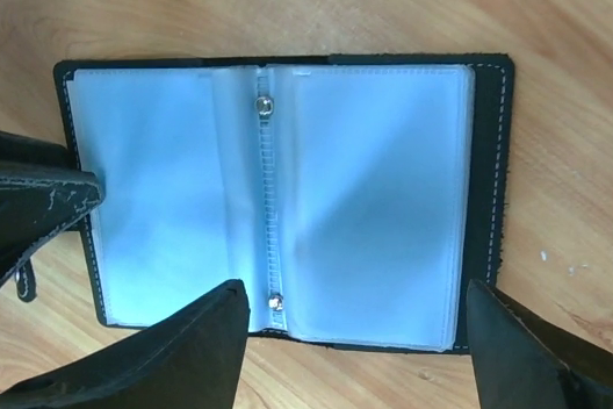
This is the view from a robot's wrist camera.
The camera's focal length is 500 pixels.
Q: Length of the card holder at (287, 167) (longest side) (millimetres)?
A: 144
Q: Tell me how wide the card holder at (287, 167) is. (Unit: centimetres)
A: 10.0
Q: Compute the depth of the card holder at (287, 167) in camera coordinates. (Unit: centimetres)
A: 16.9
